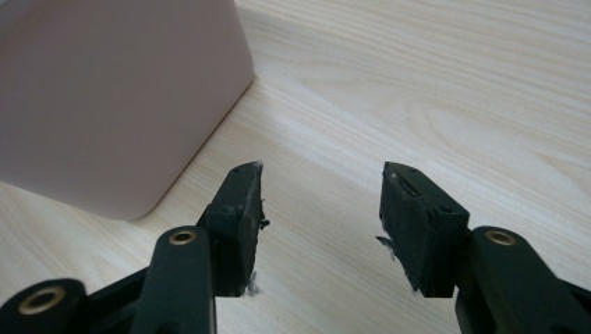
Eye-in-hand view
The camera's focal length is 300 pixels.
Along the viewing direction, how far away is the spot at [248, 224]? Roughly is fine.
8 centimetres
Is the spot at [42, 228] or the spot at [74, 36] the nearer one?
the spot at [74, 36]
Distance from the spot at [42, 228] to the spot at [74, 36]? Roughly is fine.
15 centimetres
